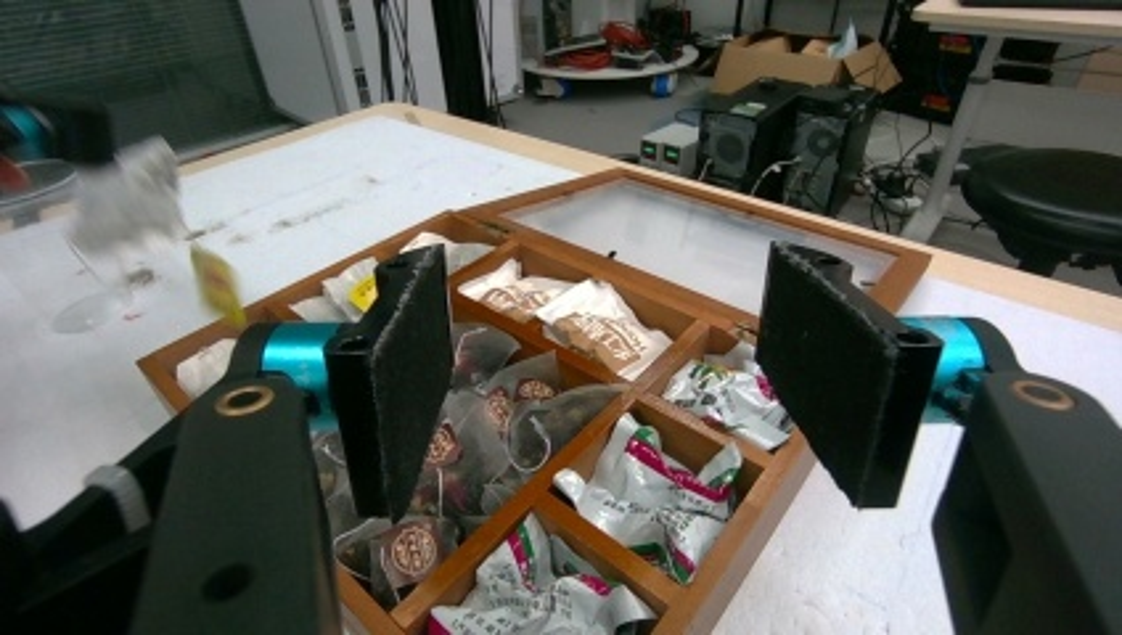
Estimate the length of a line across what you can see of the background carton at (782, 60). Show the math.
Actual span ≈ 65.7 cm
Opposite edges: (720, 62), (889, 59)
Apparent span = sqrt((889 - 720)^2 + (62 - 59)^2) = 169 px
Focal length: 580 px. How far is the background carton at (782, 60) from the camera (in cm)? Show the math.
Distance from the camera = focal length * actual span / apparent span = 580 * 65.7 / 169 = 225.5 cm
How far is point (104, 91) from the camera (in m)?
2.365
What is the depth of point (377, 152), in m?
0.610
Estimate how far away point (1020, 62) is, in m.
2.058
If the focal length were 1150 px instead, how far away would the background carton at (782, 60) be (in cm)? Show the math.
Distance from the camera = focal length * actual span / apparent span = 1150 * 65.7 / 169 = 447.1 cm
